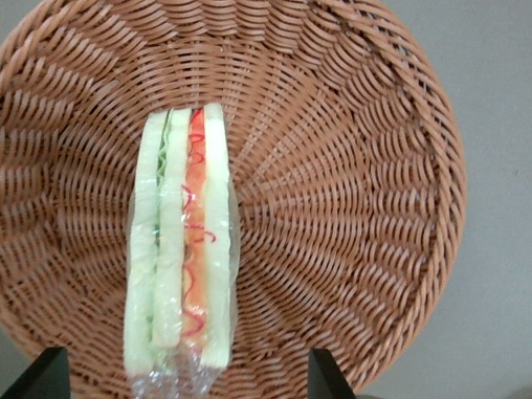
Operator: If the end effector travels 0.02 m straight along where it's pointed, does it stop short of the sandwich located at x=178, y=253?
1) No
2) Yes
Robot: 2
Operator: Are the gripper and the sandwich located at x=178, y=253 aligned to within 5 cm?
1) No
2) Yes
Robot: 2
